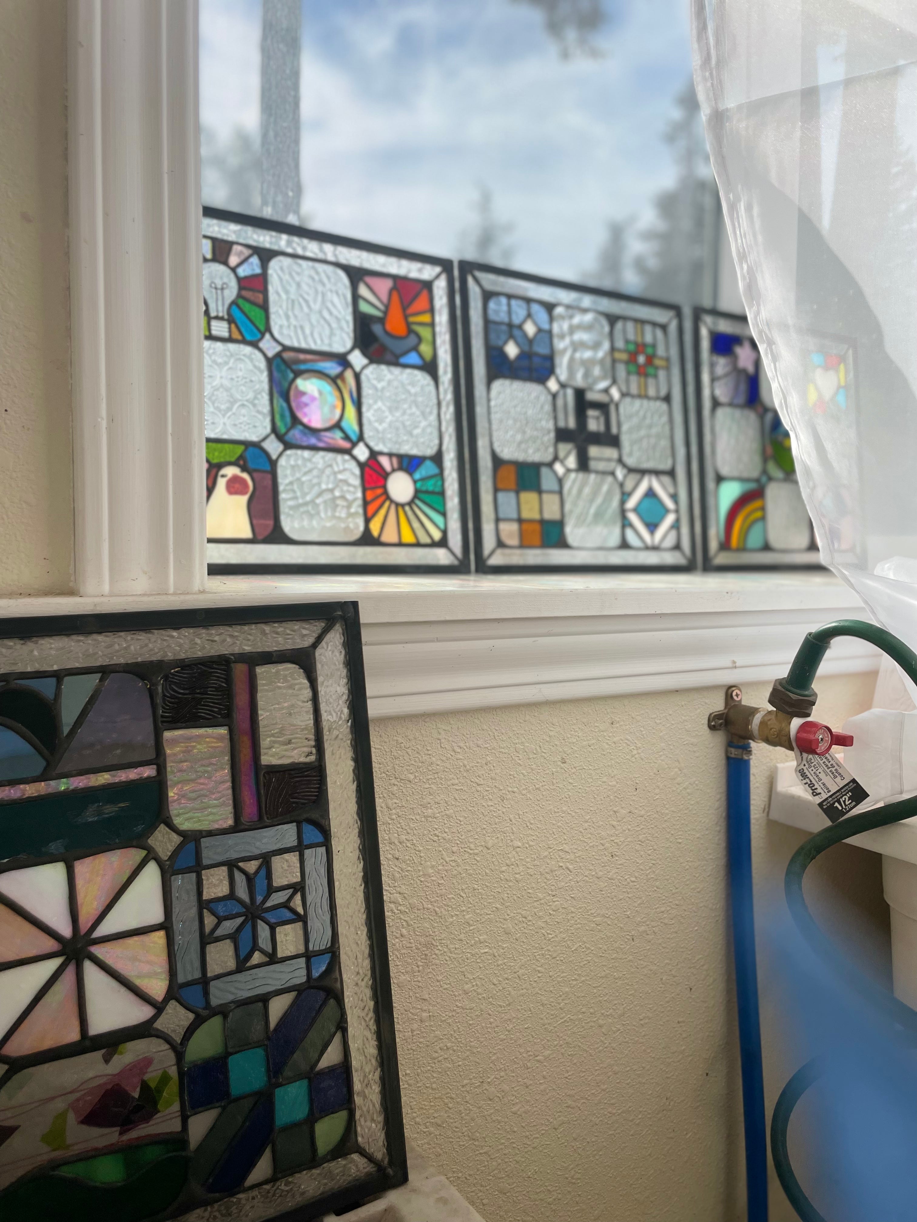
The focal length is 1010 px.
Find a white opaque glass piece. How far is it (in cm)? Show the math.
Position in the image: (110, 1002)
Edges: (83, 978), (135, 1024)
Size in the image = √((135 - 83)² + (1024 - 978)²) = 69 px
True size ≈ 4.0 cm
Depth = focal length · true size / size in the image = 1010 · 4.0 / 69 = 58.6 cm
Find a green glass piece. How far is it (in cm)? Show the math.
Position in the image: (119, 1162)
Edges: (55, 1174), (183, 1146)
Size in the image = √((183 - 55)² + (1174 - 1146)²) = 131 px
True size ≈ 7.5 cm
Depth = focal length · true size / size in the image = 1010 · 7.5 / 131 = 57.8 cm
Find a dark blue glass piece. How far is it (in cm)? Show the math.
Position in the image: (245, 1149)
Edges: (219, 1192), (273, 1099)
Size in the image = √((273 - 219)² + (1192 - 1099)²) = 108 px
True size ≈ 6.4 cm
Depth = focal length · true size / size in the image = 1010 · 6.4 / 108 = 59.9 cm
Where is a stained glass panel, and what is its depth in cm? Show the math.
Position in the image: (330, 403)
Edges: (290, 227), (367, 568)
Size in the image = √((367 - 290)² + (568 - 227)²) = 350 px
True size ≈ 34.0 cm
Depth = focal length · true size / size in the image = 1010 · 34.0 / 350 = 98.1 cm
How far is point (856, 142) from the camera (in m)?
0.764
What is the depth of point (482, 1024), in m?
0.814
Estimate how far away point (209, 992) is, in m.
0.608
